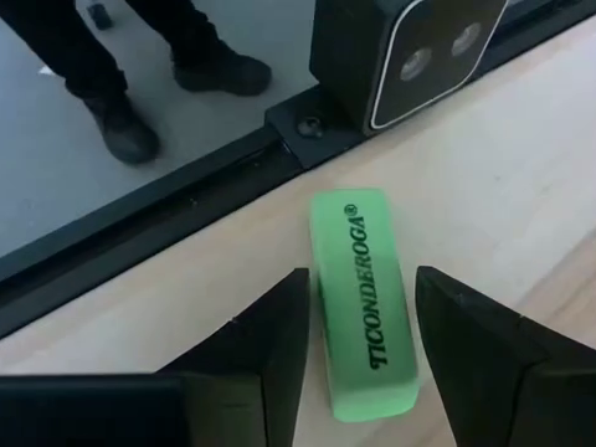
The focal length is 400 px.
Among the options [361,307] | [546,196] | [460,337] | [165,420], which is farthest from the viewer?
[546,196]

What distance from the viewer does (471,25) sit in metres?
0.100

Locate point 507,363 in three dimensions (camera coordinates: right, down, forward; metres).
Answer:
(0.033, 0.022, 0.061)

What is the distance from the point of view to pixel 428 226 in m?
0.117

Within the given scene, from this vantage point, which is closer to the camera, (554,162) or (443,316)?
(443,316)

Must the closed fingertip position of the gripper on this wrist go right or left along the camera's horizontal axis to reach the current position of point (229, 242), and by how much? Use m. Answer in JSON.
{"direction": "left", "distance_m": 0.039}

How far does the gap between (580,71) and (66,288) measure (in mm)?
182

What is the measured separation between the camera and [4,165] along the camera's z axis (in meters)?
0.788

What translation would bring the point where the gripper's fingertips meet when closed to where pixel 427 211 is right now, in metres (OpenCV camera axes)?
(0.019, -0.021, 0.010)

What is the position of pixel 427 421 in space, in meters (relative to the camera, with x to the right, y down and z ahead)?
(0.033, 0.050, 0.099)

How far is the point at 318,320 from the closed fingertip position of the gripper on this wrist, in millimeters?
17

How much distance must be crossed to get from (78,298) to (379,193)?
0.083 meters

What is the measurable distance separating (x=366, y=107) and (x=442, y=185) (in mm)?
36

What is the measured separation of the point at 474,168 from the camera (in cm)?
12.4

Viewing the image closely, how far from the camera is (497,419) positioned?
2.57 inches

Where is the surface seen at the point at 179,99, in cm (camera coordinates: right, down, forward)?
(-23.8, -25.1, 83.8)

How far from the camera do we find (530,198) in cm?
12.1

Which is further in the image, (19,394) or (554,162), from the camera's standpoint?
(554,162)

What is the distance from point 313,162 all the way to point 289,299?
50 millimetres

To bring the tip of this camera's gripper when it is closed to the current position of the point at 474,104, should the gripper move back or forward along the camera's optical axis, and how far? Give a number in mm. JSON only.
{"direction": "forward", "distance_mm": 25}

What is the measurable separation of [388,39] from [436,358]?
0.073 meters

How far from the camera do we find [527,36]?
14.4cm

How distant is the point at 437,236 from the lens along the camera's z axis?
116 millimetres

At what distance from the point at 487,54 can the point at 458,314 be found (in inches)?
4.22

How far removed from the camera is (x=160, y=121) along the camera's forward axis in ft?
2.694

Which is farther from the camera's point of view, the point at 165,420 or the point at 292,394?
the point at 292,394

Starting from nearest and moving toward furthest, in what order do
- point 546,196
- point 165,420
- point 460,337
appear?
point 165,420
point 460,337
point 546,196
